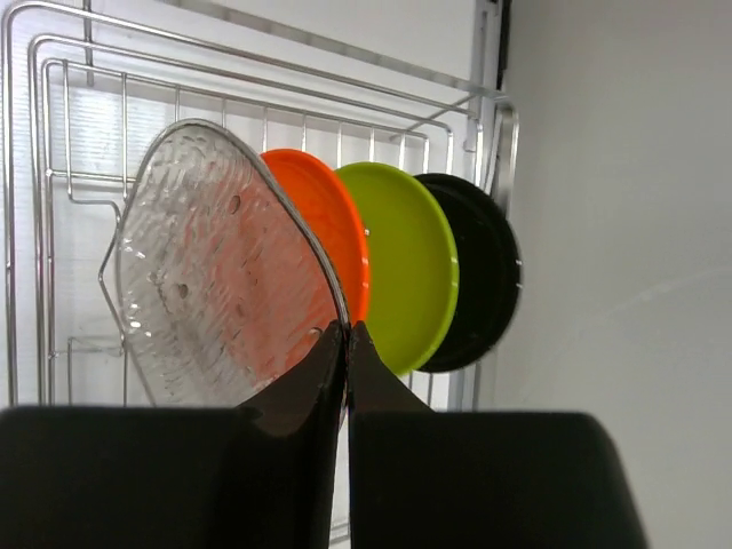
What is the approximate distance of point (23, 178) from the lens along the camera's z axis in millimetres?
267

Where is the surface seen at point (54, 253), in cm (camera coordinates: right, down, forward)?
(-19.7, -1.8, 28.0)

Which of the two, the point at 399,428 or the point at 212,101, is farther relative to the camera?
the point at 212,101

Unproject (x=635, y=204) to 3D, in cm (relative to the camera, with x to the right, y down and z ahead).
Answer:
(24.7, -7.1, 40.8)

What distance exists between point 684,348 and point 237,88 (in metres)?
0.417

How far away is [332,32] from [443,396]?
1.181 feet

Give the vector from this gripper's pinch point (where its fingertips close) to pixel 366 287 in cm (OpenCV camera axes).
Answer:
(0.6, -1.3, 8.2)

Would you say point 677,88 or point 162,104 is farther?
point 677,88

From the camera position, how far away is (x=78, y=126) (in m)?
0.278

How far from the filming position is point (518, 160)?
1.697 ft

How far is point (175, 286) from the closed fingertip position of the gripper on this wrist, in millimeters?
88

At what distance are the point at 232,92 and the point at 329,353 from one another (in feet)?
0.909

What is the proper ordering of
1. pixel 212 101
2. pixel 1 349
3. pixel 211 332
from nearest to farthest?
pixel 211 332, pixel 1 349, pixel 212 101

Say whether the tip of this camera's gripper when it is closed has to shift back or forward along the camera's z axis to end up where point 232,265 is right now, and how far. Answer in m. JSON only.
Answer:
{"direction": "forward", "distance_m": 0.025}

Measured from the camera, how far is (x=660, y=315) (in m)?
0.392

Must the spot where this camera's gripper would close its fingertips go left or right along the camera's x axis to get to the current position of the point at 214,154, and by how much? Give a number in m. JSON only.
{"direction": "left", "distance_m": 0.051}

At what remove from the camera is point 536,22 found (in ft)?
1.620

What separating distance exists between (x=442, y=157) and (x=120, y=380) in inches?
13.07

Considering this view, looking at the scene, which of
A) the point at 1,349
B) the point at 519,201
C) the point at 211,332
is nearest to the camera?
the point at 211,332

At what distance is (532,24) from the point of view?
49.9cm

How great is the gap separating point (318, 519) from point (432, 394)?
1.352ft

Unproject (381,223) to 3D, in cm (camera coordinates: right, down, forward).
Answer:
(1.0, -3.8, 29.9)

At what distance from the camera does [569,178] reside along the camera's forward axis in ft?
1.522

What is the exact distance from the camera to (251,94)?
32.9cm

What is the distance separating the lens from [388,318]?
297mm

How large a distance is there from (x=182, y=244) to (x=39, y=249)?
0.156 m
